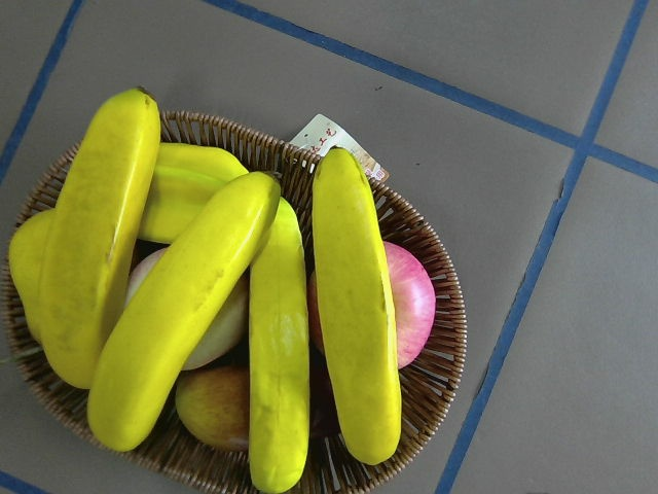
depth check: pixel (253, 345) vs pixel (538, 332), which is farther
Pixel (538, 332)
Camera distance of pixel (394, 411)? Roughly is fine.
Approx. 245 mm
how far away is pixel (642, 354) from the camera in this shot
Roughly is fine.
Approx. 349 mm
Which is further off, pixel (604, 440) or pixel (90, 342)?
Pixel (604, 440)
Where along the depth axis is pixel (93, 390), counting from the camera? Roughly is fine.
Approx. 246 mm
Using depth, how far is pixel (604, 440) from pixel (394, 411)? Roughly is fine.
Approx. 205 mm
